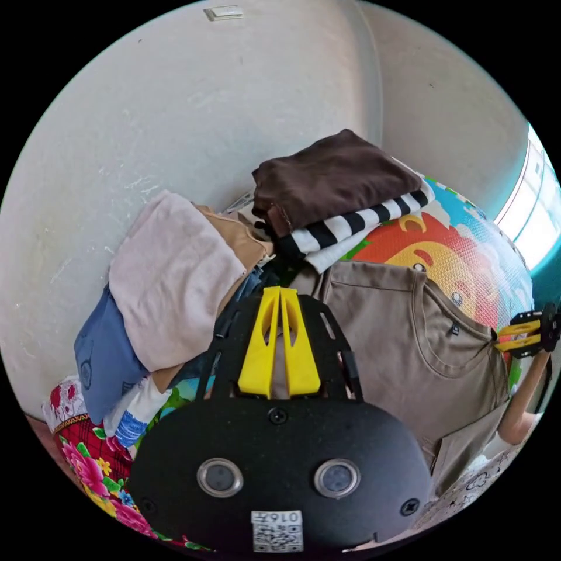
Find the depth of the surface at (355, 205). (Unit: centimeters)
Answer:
~29.8 centimeters.
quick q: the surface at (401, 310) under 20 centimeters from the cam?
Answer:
Nope.
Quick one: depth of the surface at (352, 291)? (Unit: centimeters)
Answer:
~32.1 centimeters.
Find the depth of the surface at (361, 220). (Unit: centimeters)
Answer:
~30.1 centimeters.
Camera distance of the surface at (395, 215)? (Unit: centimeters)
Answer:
~30.8 centimeters.
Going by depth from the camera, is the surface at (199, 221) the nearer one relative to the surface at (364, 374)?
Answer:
Nope.
